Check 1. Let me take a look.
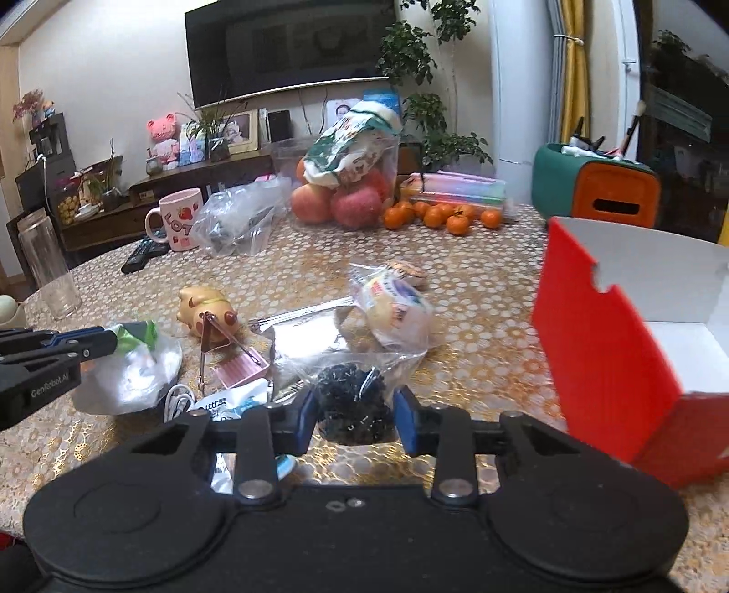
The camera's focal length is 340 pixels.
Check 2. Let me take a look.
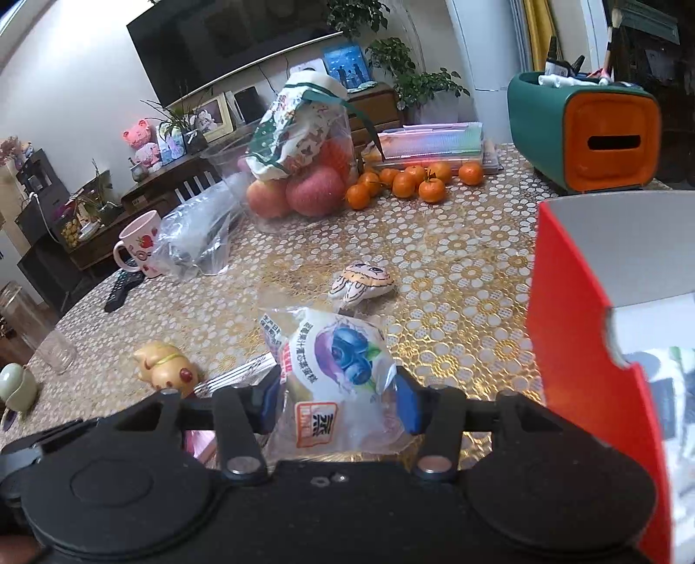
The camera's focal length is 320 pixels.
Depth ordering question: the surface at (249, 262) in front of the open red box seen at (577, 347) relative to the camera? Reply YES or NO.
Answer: NO
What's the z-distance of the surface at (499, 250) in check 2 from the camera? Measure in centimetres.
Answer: 29.8 cm, roughly.
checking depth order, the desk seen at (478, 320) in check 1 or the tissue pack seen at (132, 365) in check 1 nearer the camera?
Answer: That's the tissue pack.
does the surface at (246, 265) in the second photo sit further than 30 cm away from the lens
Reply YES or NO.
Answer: YES
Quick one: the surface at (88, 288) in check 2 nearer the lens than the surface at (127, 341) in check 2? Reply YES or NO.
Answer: NO
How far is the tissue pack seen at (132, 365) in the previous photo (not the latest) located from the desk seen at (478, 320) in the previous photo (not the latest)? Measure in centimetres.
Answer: The distance is about 31.4 cm.
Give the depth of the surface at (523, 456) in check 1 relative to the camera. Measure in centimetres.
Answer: About 6.6 cm.
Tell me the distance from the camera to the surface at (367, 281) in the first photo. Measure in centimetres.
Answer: Depth: 29.2 cm.
